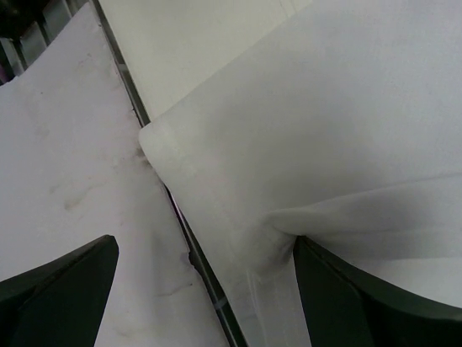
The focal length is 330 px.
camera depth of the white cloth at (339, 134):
140 millimeters
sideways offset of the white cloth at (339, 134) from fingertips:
right by 58 millimeters
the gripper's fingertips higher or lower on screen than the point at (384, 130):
lower
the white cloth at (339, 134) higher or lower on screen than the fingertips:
higher
